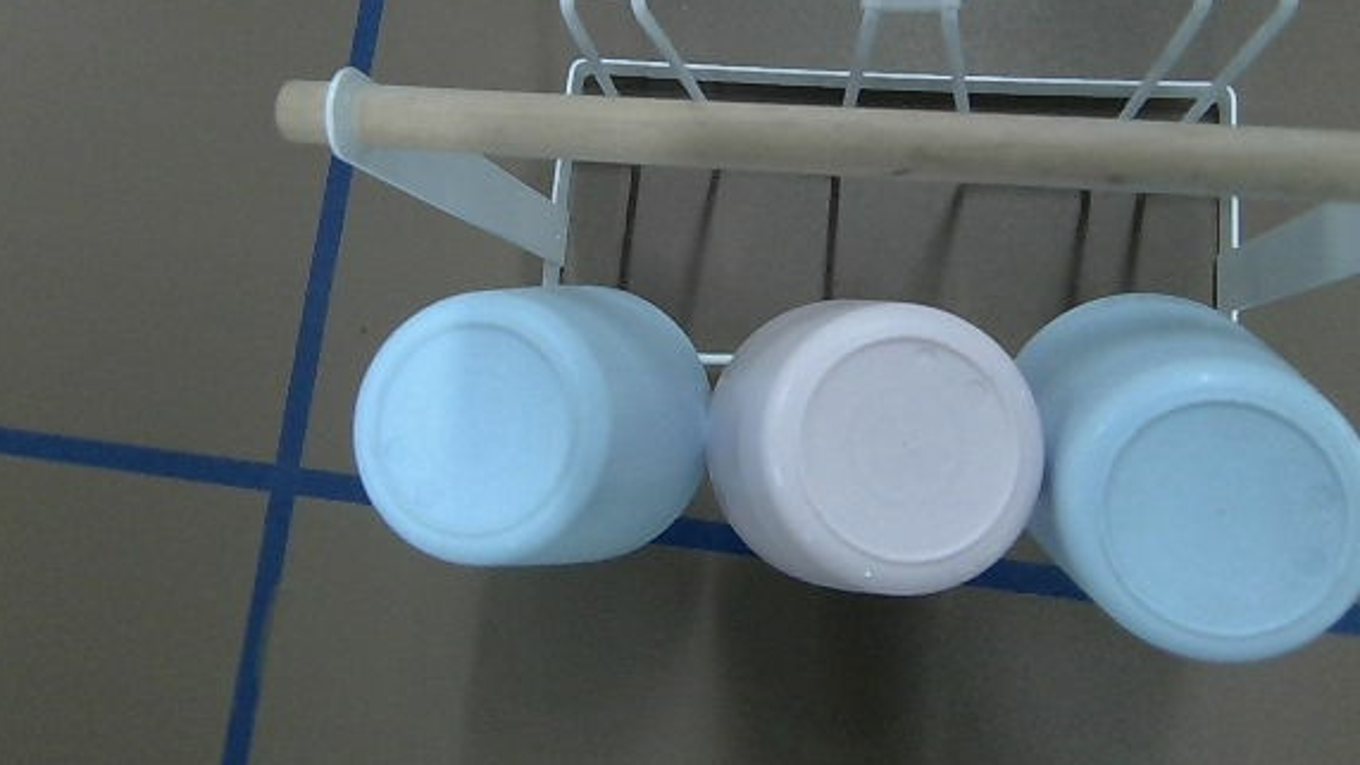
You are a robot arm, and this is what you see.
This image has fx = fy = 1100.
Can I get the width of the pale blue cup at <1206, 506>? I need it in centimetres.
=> 5.7 cm
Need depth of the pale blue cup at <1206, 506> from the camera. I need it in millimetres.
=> 205 mm
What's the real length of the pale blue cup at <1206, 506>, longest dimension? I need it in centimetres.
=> 9.2 cm
